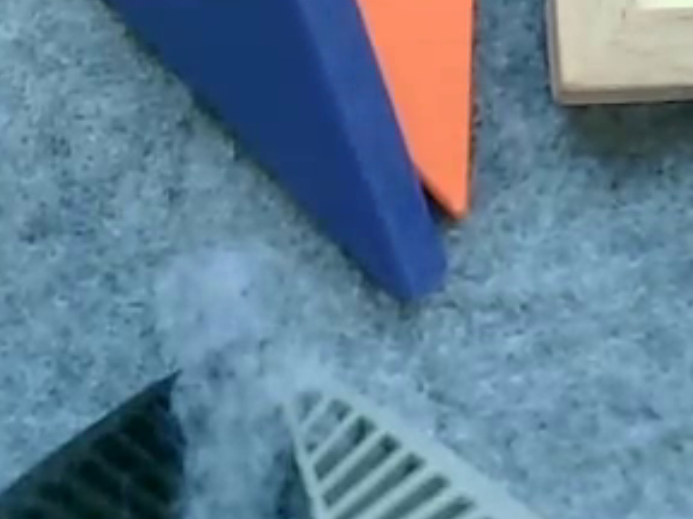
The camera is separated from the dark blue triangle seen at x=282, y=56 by 11.6 cm.
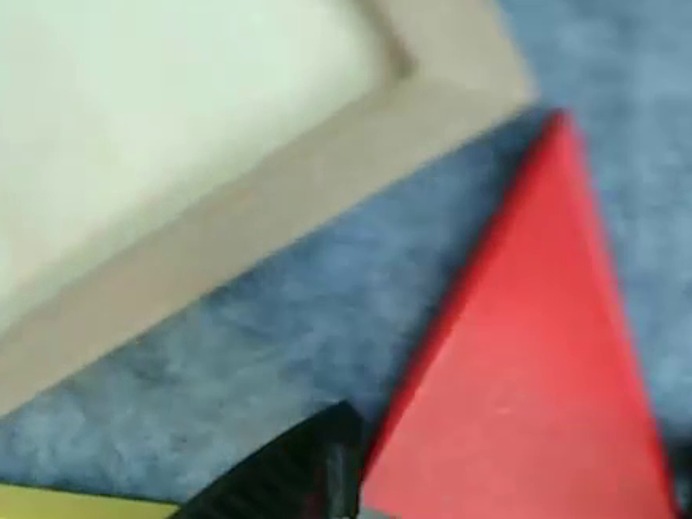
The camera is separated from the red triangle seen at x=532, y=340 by 9.6 cm.
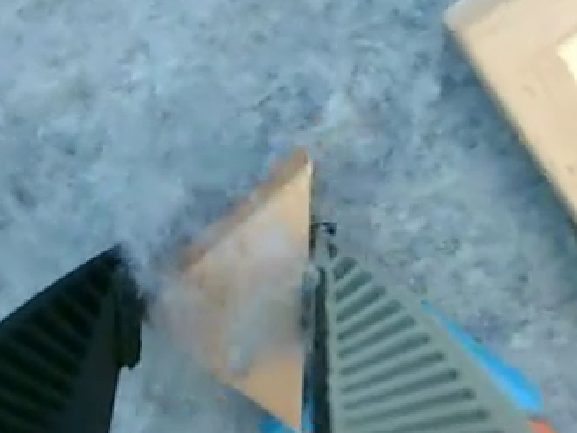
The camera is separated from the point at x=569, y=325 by 14.8 cm.
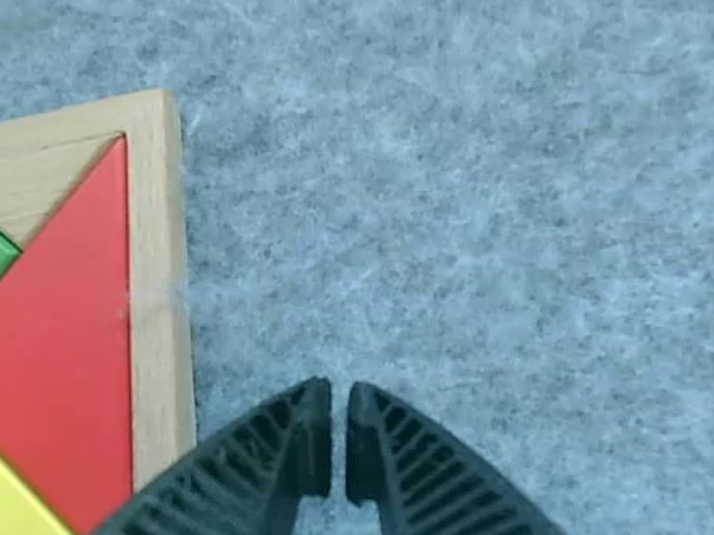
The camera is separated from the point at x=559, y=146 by 15.6 cm.
